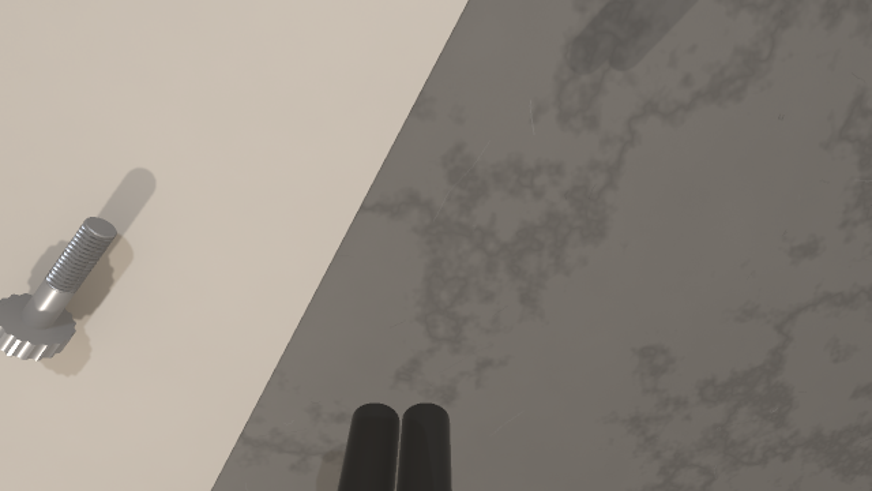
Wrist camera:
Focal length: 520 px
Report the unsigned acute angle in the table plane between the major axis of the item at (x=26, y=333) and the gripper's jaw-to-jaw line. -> 49 degrees
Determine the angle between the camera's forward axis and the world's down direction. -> 23 degrees
